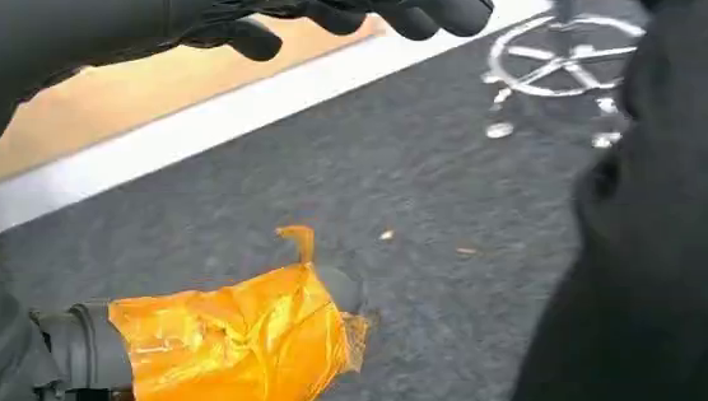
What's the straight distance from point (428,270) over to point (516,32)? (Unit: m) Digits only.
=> 0.653
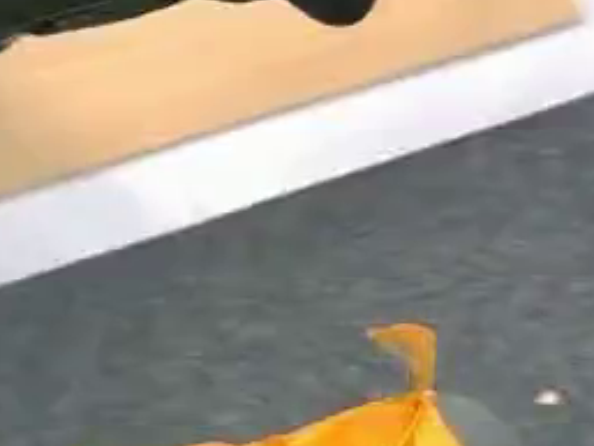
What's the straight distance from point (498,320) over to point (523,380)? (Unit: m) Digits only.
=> 0.109
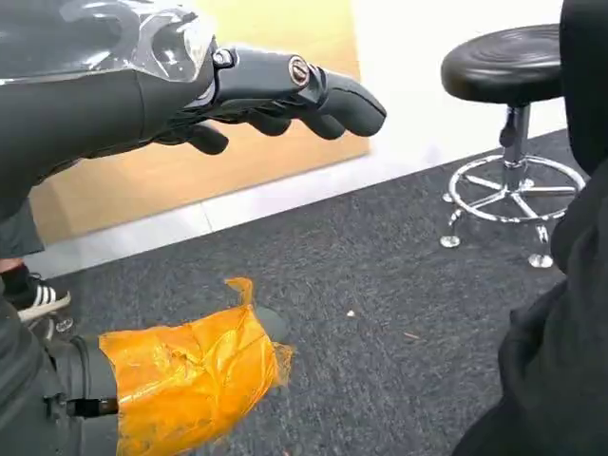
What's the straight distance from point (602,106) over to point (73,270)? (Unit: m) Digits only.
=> 1.766
